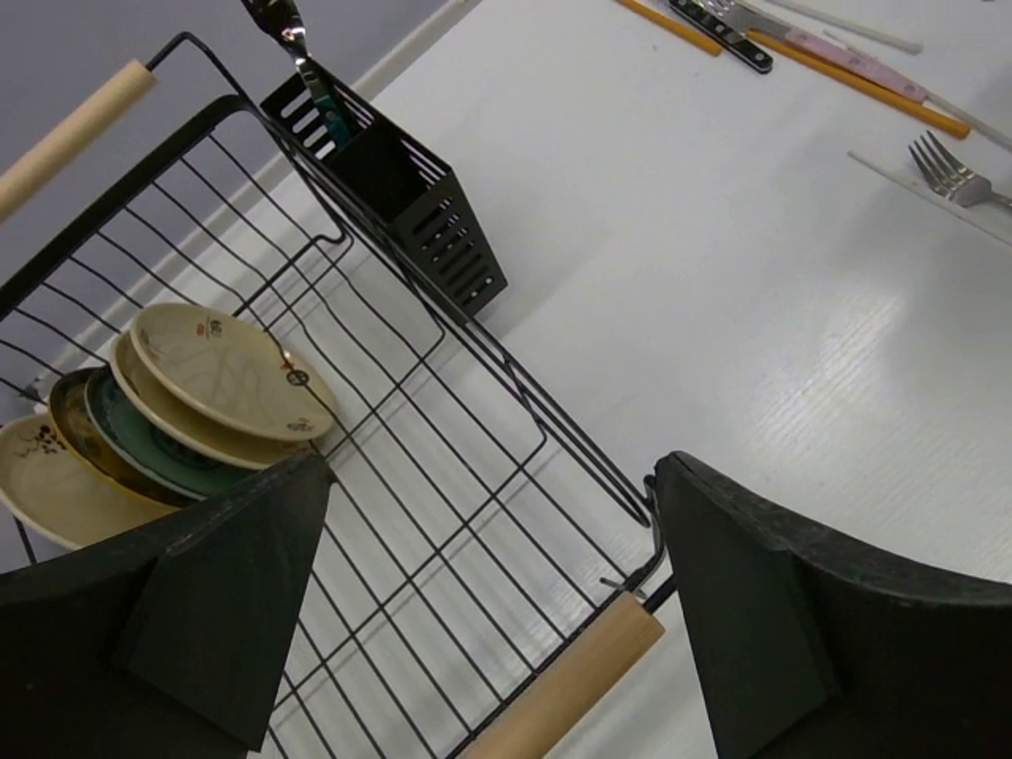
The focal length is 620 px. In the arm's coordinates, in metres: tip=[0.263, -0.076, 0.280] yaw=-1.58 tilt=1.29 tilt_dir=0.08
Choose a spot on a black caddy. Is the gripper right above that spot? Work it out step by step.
Black caddy: pixel (419, 206)
Going straight down, the gripper lands at: (632, 569)
Error right in the picture ≈ -0.078 m
Error up in the picture ≈ 0.172 m
Picture right, in the arm's axes = (cos(yaw), sin(yaw)) = (cos(-1.58), sin(-1.58)) = (-0.009, -1.000)
Picture up, in the arm's axes = (-sin(yaw), cos(yaw)) = (1.000, -0.009)
Move = error right · picture right + error up · picture up = -0.078 · (-0.009, -1.000) + 0.172 · (1.000, -0.009) = (0.173, 0.076) m
Target = tip + move = (0.263, -0.076) + (0.173, 0.076) = (0.436, 0.000) m
Distance to move = √(0.173² + 0.076²) = 0.189 m
Lined up (within 0.02 m)? 0.189 ≥ 0.02, so no
